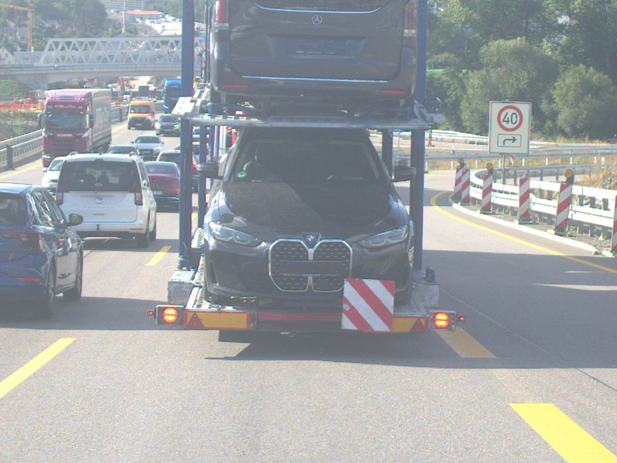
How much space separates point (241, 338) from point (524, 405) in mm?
5258

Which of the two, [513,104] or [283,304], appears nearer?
[283,304]

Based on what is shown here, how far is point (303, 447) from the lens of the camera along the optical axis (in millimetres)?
10048

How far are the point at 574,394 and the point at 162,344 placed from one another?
472cm

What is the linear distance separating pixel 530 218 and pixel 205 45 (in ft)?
95.3

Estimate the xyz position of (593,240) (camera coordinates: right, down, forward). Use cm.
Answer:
(589, 18, 3591)

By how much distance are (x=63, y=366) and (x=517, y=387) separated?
149 inches

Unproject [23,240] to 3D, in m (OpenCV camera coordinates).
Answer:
(-2.87, 0.09, 17.63)

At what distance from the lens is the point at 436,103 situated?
18.0 meters

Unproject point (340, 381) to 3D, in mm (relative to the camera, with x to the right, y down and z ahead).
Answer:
(245, 1130, 13192)

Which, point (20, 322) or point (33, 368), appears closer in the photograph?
point (33, 368)

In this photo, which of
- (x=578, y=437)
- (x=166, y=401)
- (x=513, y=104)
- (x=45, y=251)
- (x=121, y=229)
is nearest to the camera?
(x=578, y=437)

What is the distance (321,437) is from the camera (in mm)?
10471

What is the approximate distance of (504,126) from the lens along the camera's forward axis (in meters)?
52.9

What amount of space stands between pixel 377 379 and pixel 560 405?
7.05 ft

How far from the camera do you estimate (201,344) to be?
16.1m

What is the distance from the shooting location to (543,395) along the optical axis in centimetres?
1248

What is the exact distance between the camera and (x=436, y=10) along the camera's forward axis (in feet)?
58.5

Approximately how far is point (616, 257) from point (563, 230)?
25.5ft

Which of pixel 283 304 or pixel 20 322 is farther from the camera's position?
pixel 20 322

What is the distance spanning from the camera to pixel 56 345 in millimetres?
15887

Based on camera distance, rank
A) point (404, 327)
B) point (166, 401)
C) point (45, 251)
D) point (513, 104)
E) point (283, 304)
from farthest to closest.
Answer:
point (513, 104)
point (45, 251)
point (283, 304)
point (404, 327)
point (166, 401)

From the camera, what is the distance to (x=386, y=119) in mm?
15693
